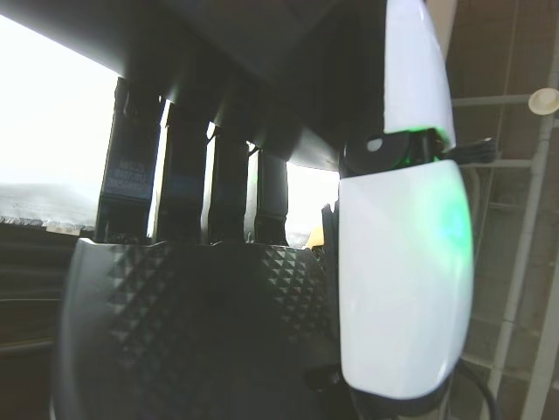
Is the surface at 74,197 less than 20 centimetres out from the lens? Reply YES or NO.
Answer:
NO
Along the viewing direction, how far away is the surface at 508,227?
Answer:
228.1 centimetres
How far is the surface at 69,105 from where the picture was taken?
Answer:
29.0 centimetres
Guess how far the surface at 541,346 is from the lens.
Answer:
191.2 centimetres
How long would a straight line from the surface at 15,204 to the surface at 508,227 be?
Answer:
285.1 centimetres
